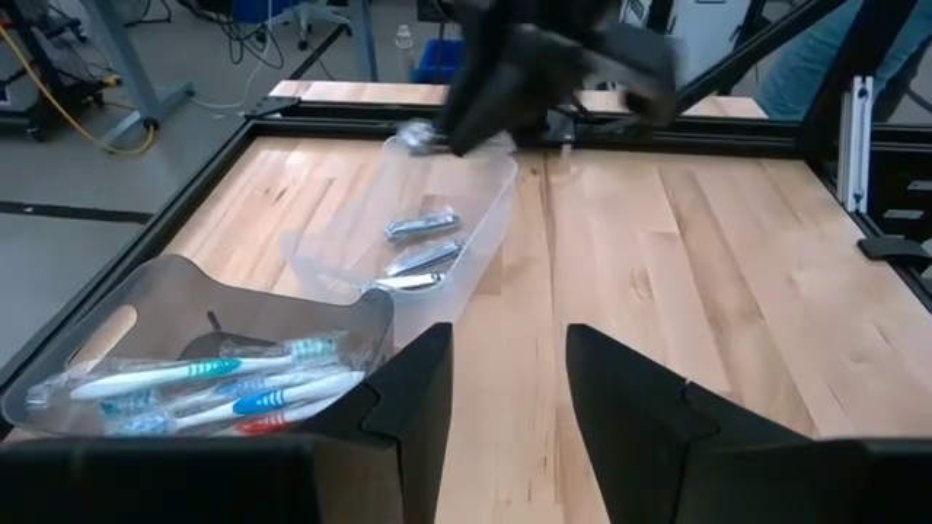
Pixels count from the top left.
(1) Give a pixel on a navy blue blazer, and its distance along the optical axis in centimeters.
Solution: No navy blue blazer in view, so I can't say.
